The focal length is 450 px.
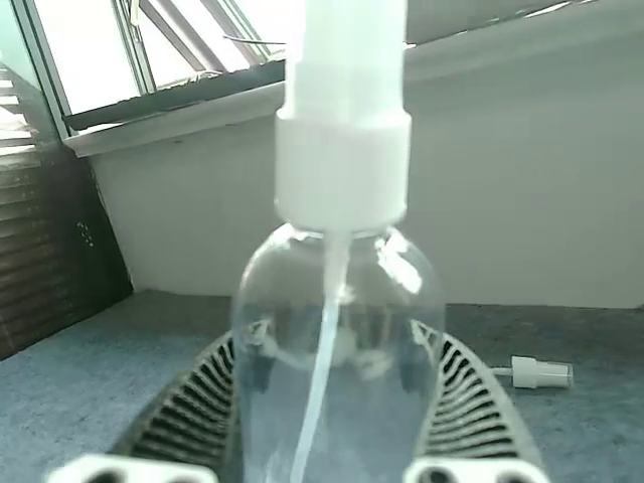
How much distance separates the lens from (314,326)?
3.45 inches

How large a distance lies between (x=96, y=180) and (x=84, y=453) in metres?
0.477

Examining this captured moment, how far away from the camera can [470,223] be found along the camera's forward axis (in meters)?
0.467

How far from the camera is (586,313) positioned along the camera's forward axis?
42.7cm

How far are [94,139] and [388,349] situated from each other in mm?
687

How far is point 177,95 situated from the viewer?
57.3 centimetres

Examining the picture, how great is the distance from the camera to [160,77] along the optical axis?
672mm

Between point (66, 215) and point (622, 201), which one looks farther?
point (66, 215)

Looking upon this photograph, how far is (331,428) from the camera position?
3.72 inches

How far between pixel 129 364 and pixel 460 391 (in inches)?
19.99

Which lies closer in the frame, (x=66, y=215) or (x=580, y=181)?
(x=580, y=181)

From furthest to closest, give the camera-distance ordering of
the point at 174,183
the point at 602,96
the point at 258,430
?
1. the point at 174,183
2. the point at 602,96
3. the point at 258,430

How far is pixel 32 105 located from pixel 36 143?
0.054 metres

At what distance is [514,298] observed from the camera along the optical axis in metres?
0.471

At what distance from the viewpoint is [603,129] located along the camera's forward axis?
0.385 metres

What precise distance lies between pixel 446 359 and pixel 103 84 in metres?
0.726

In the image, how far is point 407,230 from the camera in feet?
1.650

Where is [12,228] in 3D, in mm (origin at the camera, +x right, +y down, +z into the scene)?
(-431, -18, 609)

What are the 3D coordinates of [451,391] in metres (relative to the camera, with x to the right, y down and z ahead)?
(0.026, 0.033, 0.100)

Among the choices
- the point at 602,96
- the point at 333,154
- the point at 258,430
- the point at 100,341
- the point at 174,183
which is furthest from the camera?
the point at 174,183

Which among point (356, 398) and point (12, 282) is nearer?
point (356, 398)

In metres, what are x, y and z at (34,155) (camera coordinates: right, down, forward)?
(-0.420, -0.122, 0.638)

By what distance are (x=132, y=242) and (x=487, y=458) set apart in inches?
29.67
